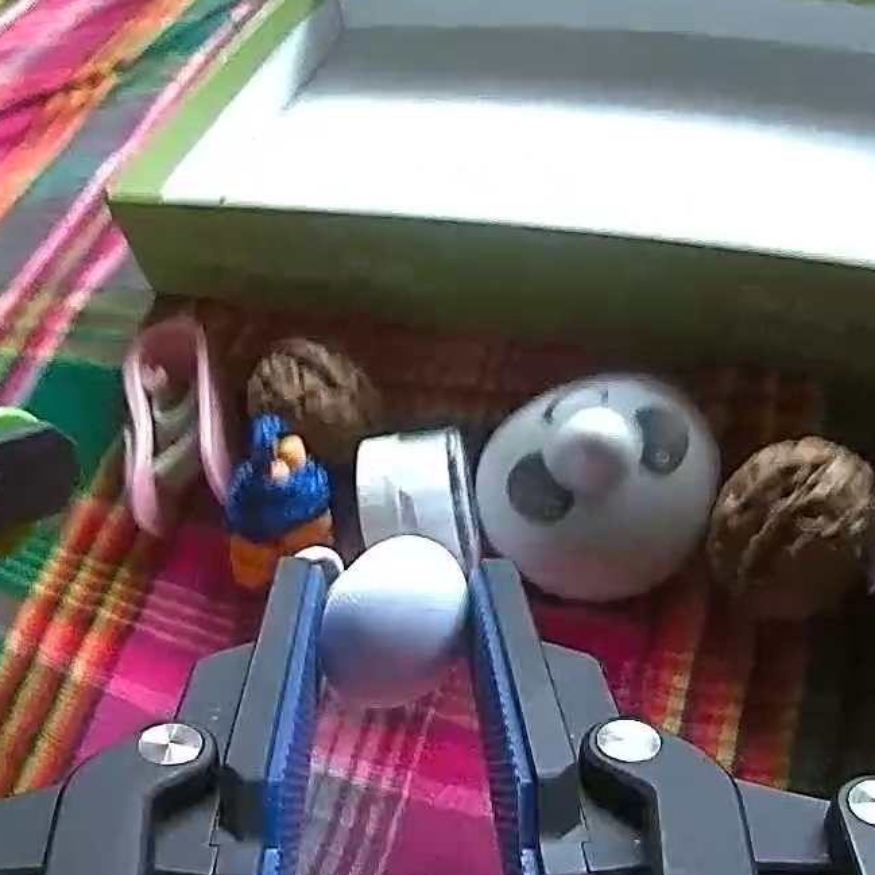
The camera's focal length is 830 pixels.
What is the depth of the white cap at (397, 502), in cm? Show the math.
Real size: about 1.9 cm
Edge pixels: (358, 506), (468, 497)
Apparent size = sqrt((468 - 358)^2 + (506 - 497)^2) = 110 px
Distance from the camera = focal length * real size / apparent size = 830 * 1.9 / 110 = 14.3 cm
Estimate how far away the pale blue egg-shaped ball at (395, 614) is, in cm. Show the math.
Real size: about 2.4 cm
Edge pixels: (395, 537), (395, 707)
Apparent size = 707 - 537 = 170 px
Distance from the camera = focal length * real size / apparent size = 830 * 2.4 / 170 = 11.7 cm
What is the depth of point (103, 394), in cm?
20.7
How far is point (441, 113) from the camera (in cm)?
25.1
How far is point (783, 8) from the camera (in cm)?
22.9
